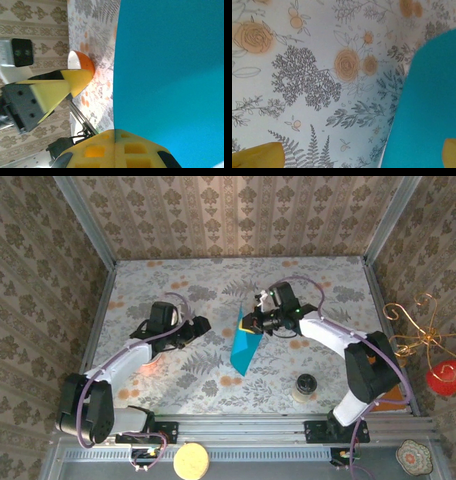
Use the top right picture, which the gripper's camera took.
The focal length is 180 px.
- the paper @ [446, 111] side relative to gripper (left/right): Right.
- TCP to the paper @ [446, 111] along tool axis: 0.075m.
